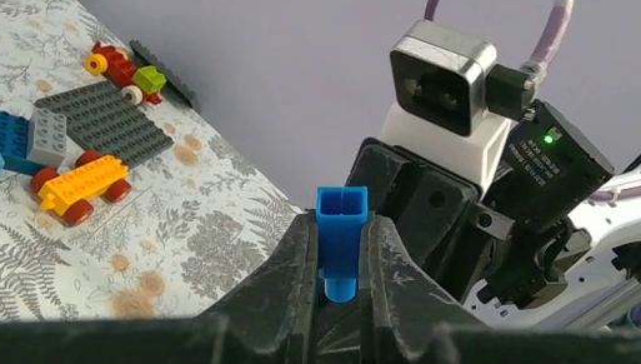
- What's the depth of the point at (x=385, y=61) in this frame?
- I'd say 0.818 metres.
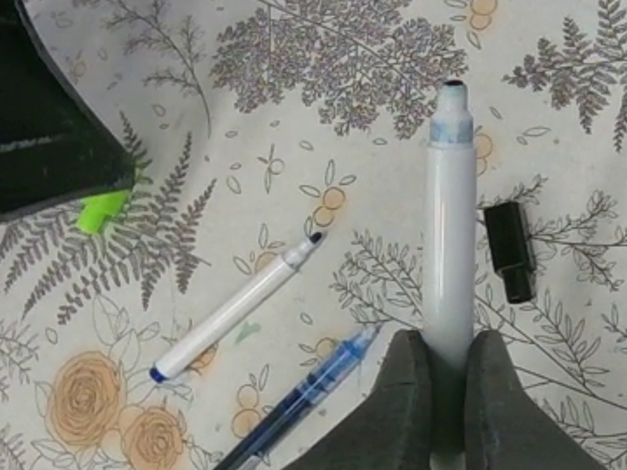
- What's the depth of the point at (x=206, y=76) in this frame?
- I'd say 0.350 metres.
